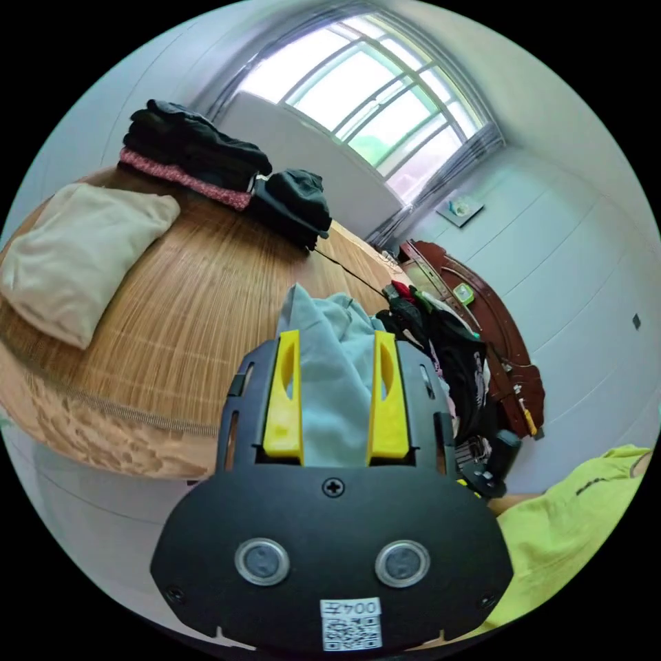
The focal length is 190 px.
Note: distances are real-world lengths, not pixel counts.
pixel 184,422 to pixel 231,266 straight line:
0.43 m
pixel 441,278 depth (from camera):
2.17 m
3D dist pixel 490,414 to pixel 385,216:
3.16 m
